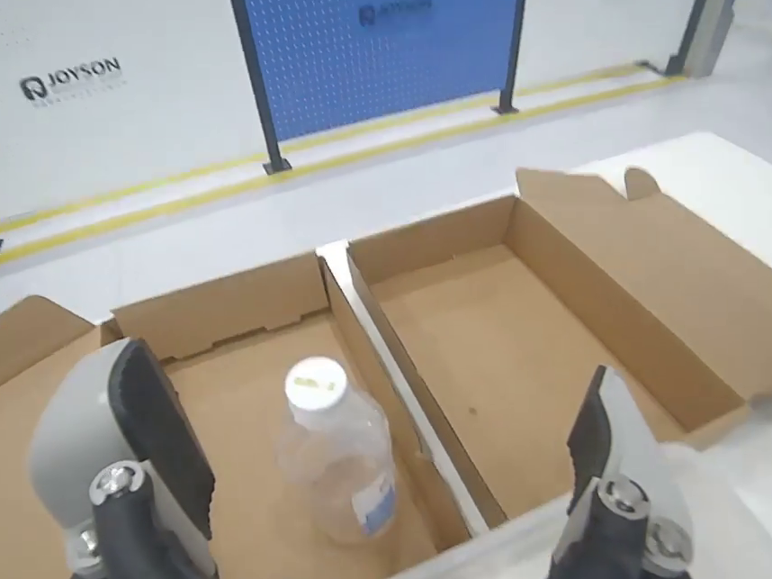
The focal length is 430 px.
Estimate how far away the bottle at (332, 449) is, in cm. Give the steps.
Physical size ≈ 6.2 cm
Edge pixels: (280, 458), (391, 439)
Size in the image = √((391 − 280)² + (458 − 439)²) = 113 px
Distance = focal length × physical size / size in the image = 430 × 6.2 / 113 = 23.6 cm
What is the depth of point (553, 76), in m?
2.665
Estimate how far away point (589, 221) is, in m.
0.486
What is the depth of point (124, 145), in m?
2.048
